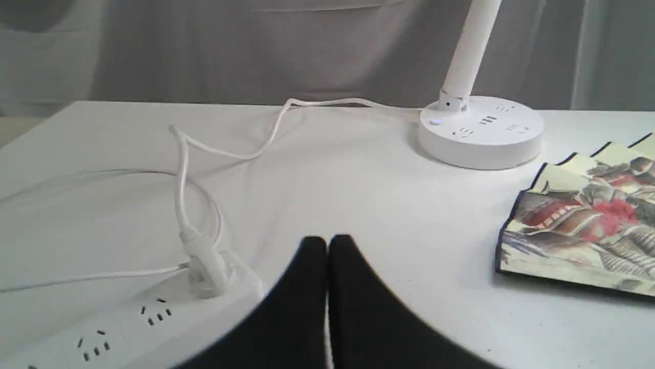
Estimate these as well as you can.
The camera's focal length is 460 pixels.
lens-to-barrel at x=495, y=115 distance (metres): Not in this picture.
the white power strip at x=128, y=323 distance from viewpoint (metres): 0.321
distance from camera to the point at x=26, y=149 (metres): 0.644
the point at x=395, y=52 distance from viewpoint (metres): 1.227
